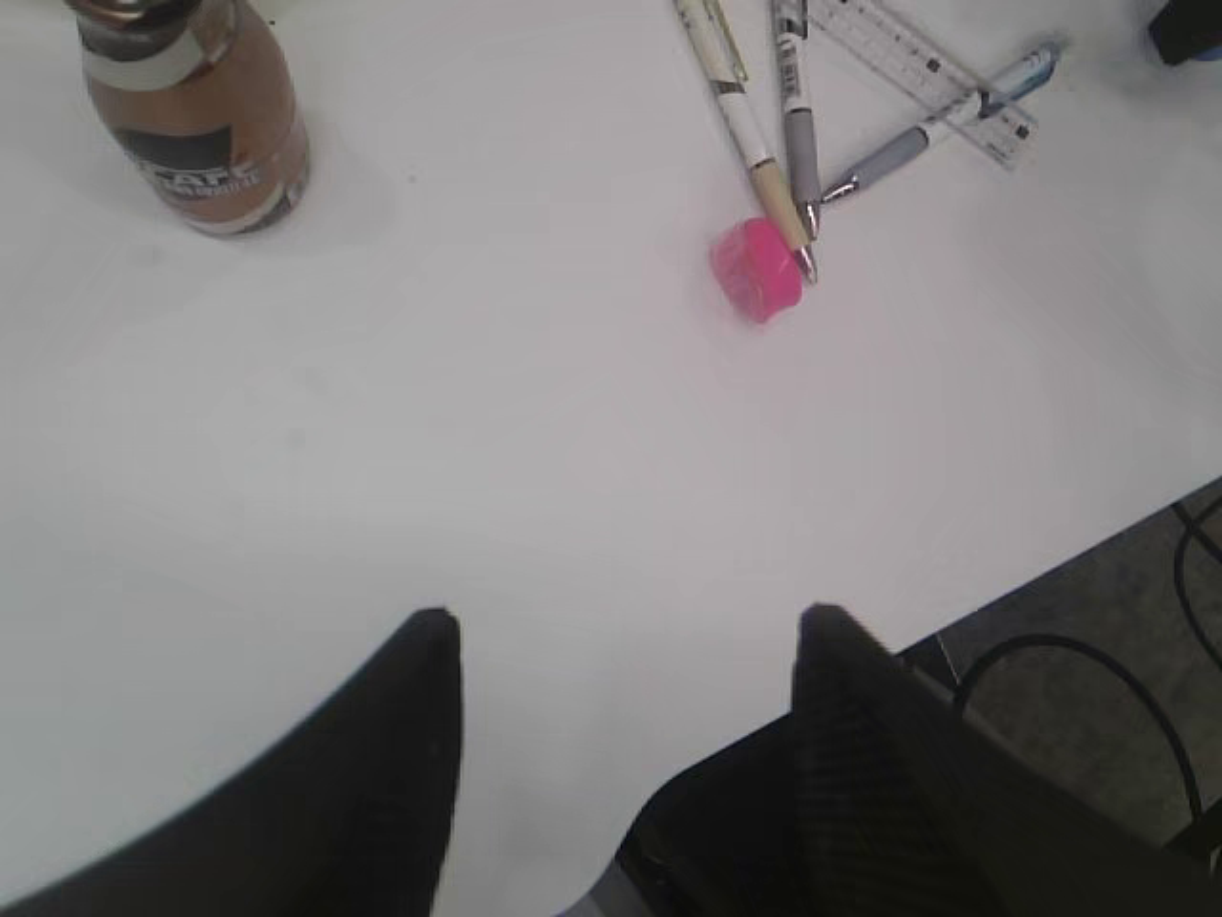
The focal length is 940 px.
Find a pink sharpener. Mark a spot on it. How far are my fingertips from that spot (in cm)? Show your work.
Where the fingertips would meet: pixel (631, 674), depth ≈ 12.0 cm
Pink sharpener: pixel (757, 272), depth ≈ 36.2 cm
Ahead = object depth − fingertip depth = 36.2 − 12.0 = 24.2 cm
Right of the fingertips ≈ 5.3 cm
Down from the fingertips ≈ -9.1 cm
Distance = √(ahead² + right² + down²) = √(24.2² + 5.3² + (-9.1)²) = 26.4 cm
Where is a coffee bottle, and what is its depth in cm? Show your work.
Position in the image: (188, 81)
Opposite edges: (108, 131), (290, 77)
Span in the image = √((290 − 108)² + (131 − 77)²) = 190 px
Actual span ≈ 5.4 cm
Depth = focal length × actual span ÷ span in the image = 940 × 5.4 ÷ 190 = 26.7 cm
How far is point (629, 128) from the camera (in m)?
0.392
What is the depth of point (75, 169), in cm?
34.7
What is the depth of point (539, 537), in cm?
36.7
